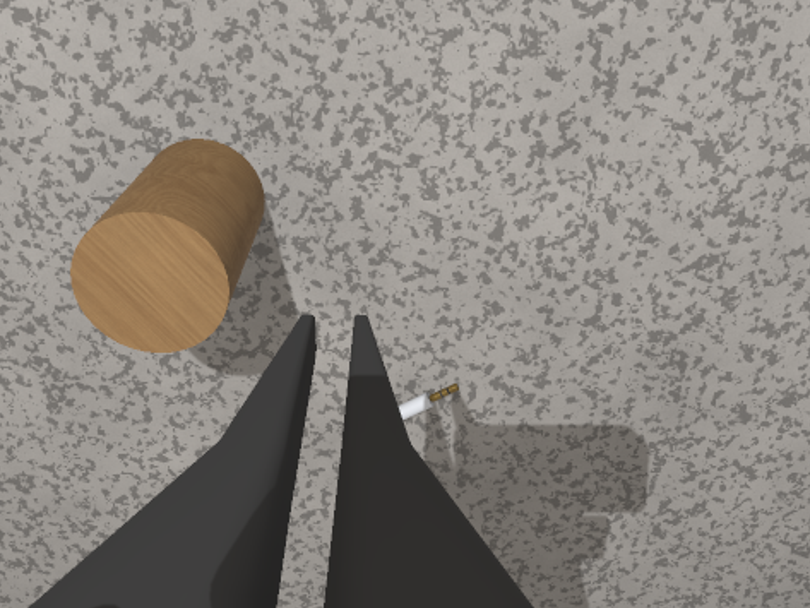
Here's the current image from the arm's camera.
Ignoring sideways offset, point (716,333) is ahead of the fingertips along the gripper's axis by 17.0cm.
With respect to the fingers, the cylinder at (170,249) is located on the left.
The gripper-frame move from the fingertips to point (470,470) is 4.9cm right, 17.2cm down and 17.0cm forward.
To center on the plug at (425,401), the arm must translate right.
